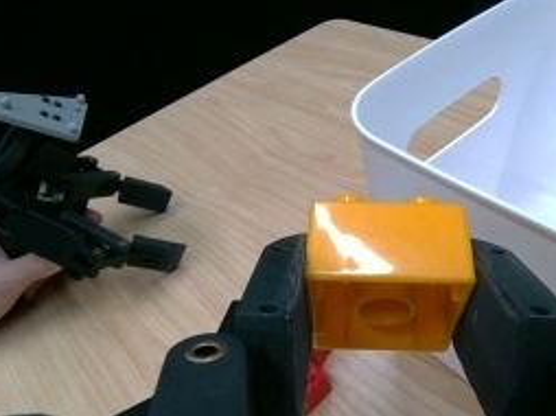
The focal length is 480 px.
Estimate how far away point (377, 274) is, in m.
0.09
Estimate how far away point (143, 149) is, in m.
0.50
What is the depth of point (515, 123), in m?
0.30
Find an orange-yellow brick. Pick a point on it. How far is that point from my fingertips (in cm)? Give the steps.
Where the fingertips would meet: pixel (382, 288), depth: about 11.2 cm
Orange-yellow brick: pixel (388, 272), depth: about 9.1 cm
Forward = object depth - fingertip depth = 9.1 - 11.2 = -2.1 cm
Right of the fingertips: about 0.0 cm
Down from the fingertips: about -0.4 cm
Straight-line distance = sqrt(forward^2 + right^2 + down^2) = sqrt((-2.1)^2 + 0.0^2 + (-0.4)^2) = 2.1 cm
